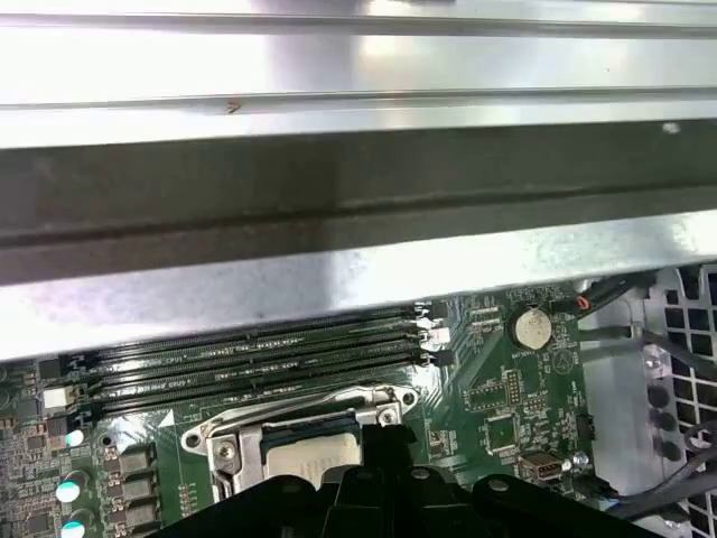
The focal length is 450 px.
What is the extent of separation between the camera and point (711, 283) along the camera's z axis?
0.220 m

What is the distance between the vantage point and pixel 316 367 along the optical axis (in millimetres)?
193

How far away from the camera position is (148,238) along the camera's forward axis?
42 mm

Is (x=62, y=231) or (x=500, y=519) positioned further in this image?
(x=500, y=519)

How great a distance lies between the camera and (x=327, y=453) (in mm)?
187

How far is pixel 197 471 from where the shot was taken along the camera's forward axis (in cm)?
18.1

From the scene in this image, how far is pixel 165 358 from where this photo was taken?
179 millimetres

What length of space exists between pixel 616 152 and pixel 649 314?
247 mm

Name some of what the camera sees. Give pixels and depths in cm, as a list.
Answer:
- case wall (337,202): 4.6 cm
- cpu (308,454): 18.4 cm

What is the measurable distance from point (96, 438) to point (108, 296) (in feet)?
0.545

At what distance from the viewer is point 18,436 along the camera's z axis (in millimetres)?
167

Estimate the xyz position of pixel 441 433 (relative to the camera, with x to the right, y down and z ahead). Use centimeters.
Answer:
(4.0, 7.4, 20.7)

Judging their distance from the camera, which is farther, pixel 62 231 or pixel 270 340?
pixel 270 340

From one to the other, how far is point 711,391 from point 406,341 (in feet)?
0.547

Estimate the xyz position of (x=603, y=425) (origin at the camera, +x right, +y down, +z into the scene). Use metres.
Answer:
(0.138, 0.084, 0.245)

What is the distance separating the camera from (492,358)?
0.215m

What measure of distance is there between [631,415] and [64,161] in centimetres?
29.2
